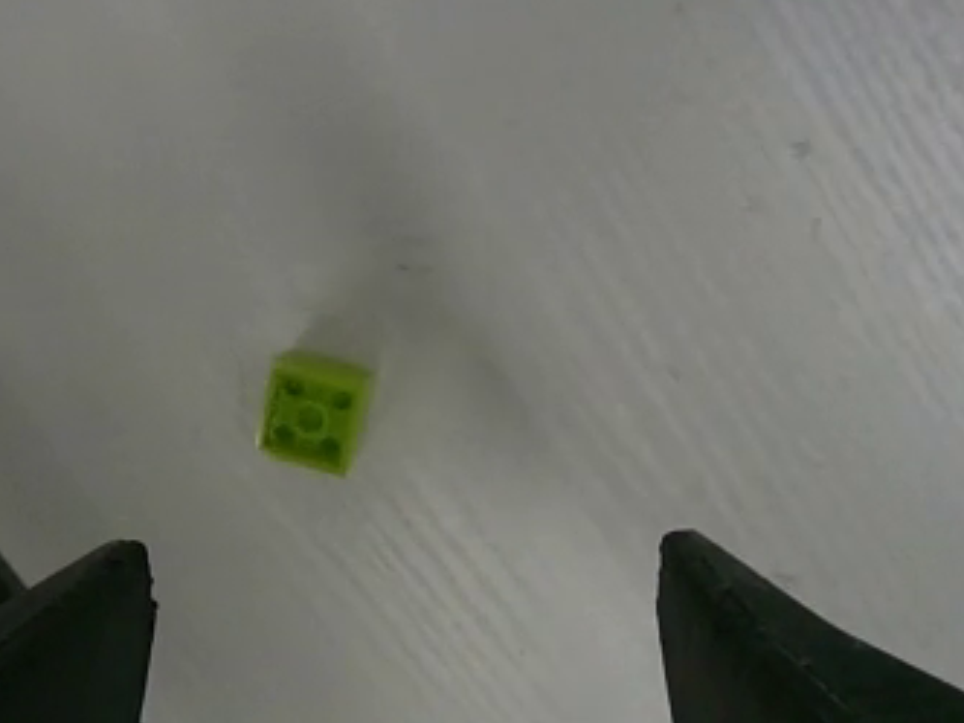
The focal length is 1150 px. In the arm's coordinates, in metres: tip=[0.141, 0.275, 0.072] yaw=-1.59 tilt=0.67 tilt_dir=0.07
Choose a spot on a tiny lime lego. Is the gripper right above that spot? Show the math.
Tiny lime lego: pixel (317, 396)
Where the gripper would land: (437, 460)
Offset right in the picture ~ -0.018 m
Offset up in the picture ~ 0.014 m
Picture right, in the arm's axes = (cos(yaw), sin(yaw)) = (cos(-1.59), sin(-1.59)) = (-0.019, -1.000)
Picture up, in the arm's axes = (-sin(yaw), cos(yaw)) = (1.000, -0.019)
Move = offset right * picture right + offset up * picture up = -0.018 * (-0.019, -1.000) + 0.014 * (1.000, -0.019) = (0.014, 0.018) m
Goal = tip + move = (0.141, 0.275) + (0.014, 0.018) = (0.155, 0.293) m
Length of the move = sqrt(0.014**2 + 0.018**2) = 0.023 m
Lined up (within 0.02 m)? 0.023 >= 0.02, so no
